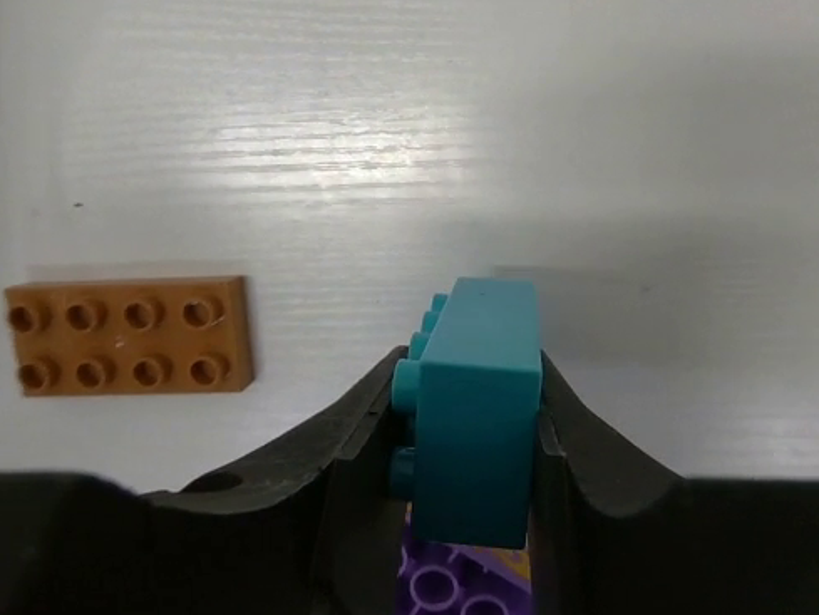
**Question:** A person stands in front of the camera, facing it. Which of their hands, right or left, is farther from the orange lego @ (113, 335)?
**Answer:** left

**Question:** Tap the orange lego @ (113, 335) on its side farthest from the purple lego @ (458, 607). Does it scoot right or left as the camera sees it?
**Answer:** right

